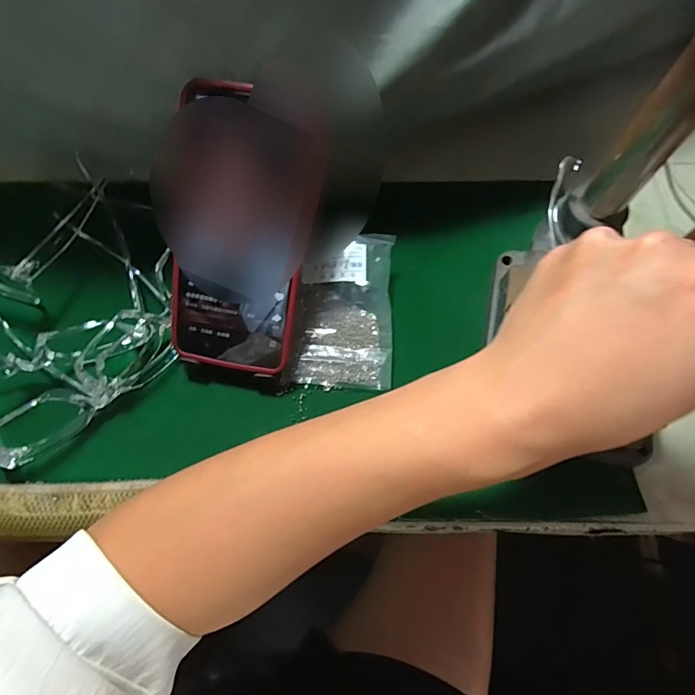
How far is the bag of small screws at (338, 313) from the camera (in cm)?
32.4
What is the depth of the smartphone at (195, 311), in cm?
28.6
